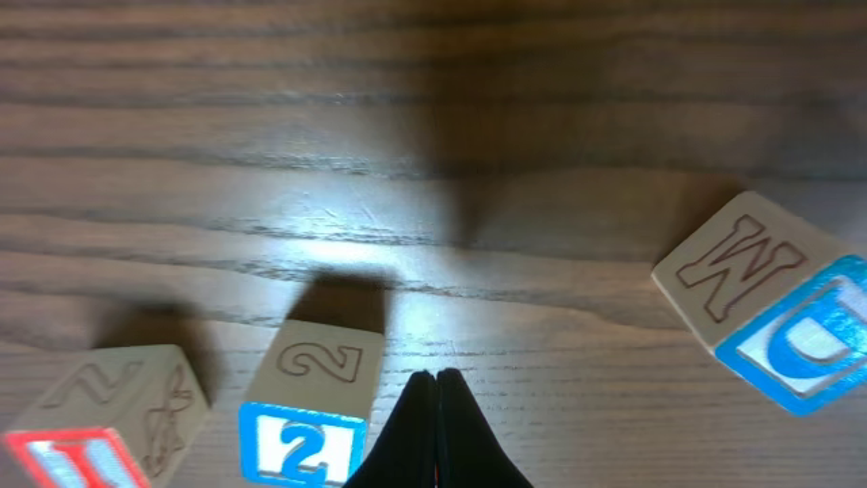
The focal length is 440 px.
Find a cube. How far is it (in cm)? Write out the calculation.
Pixel: (763, 282)
Opposite edges: (728, 367), (825, 234)
Size in pixels = √((825 − 728)² + (367 − 234)²) = 165 px
Real size ≈ 3.0 cm
Depth = focal length × real size / size in pixels = 440 × 3.0 / 165 = 8.0 cm
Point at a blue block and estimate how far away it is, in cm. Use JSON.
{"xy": [302, 445], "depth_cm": 10.8}
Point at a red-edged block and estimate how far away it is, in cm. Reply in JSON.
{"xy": [73, 456], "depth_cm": 10.9}
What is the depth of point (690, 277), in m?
0.100
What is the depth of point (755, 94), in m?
0.092
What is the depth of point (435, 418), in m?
0.072
